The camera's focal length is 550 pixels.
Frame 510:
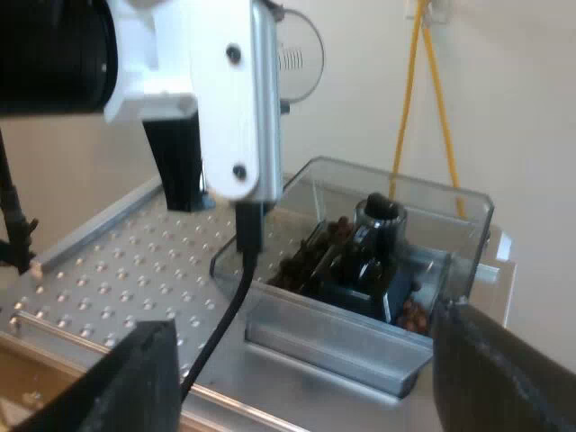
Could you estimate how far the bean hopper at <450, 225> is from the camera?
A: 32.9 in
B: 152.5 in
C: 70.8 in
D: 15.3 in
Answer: D
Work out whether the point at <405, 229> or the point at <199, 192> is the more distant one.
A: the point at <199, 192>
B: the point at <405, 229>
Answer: B
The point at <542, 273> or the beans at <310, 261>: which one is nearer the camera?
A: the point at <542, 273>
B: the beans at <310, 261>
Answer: B
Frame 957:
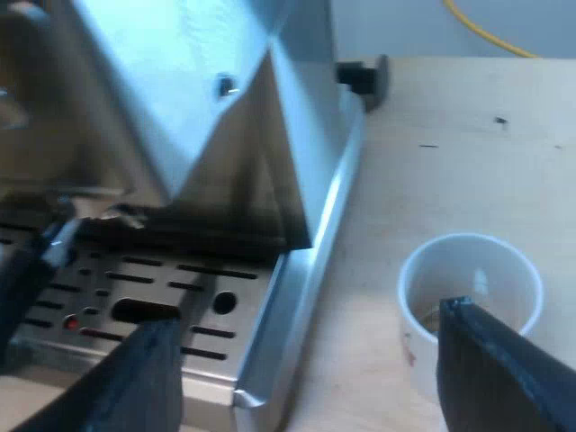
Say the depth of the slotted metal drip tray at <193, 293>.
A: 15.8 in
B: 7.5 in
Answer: A
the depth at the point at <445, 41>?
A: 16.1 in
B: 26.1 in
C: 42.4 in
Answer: C
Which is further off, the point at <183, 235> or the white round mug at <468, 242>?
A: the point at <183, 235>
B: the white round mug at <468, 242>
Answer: A
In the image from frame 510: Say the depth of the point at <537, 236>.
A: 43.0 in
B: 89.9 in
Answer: A
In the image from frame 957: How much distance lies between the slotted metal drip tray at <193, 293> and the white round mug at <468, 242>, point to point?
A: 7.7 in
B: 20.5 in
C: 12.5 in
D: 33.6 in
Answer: A
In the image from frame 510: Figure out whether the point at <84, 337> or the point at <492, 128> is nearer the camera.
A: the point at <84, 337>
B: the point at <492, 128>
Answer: A
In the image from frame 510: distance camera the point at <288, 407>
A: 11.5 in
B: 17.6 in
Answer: A
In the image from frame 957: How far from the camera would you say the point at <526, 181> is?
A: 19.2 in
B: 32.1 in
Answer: A
